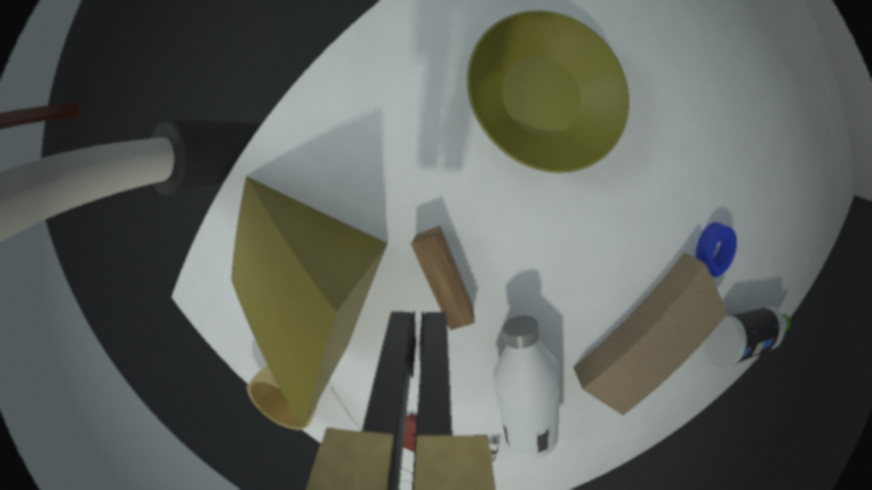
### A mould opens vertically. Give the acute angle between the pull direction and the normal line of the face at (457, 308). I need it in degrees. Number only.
0

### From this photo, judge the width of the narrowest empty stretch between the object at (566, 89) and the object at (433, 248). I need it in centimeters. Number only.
7

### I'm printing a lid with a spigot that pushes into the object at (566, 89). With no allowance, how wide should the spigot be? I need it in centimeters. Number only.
12

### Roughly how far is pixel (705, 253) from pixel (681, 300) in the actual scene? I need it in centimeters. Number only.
6

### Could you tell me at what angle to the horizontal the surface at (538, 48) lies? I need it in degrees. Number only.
47

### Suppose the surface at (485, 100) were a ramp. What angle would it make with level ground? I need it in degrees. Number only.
50

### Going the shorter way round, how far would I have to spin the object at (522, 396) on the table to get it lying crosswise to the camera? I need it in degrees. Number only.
75

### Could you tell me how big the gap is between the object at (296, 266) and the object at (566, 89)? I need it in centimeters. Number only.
12

